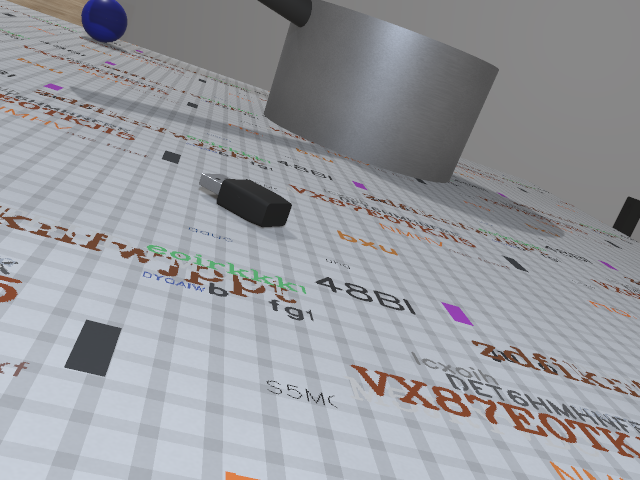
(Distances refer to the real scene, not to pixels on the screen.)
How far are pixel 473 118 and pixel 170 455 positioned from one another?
1.460ft

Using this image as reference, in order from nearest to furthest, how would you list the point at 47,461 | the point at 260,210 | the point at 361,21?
1. the point at 47,461
2. the point at 260,210
3. the point at 361,21

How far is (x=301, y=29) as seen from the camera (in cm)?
48.2

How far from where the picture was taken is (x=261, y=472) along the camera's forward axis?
0.104 m

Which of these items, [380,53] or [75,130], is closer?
[75,130]

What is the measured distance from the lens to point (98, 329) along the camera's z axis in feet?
0.418

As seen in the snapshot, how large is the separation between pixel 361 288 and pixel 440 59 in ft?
0.957

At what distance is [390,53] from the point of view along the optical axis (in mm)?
447

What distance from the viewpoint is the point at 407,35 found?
1.453ft

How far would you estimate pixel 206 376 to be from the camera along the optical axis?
12.5 centimetres

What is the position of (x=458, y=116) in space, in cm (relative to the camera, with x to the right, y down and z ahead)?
(10.2, -9.1, 48.2)

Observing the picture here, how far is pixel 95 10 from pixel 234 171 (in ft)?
1.233

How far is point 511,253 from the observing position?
13.46 inches

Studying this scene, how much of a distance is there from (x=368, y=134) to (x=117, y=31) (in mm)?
286

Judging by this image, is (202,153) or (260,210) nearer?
(260,210)

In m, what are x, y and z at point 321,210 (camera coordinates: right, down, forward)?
(0.001, -0.013, 0.285)

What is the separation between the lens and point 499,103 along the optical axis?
3.513 metres
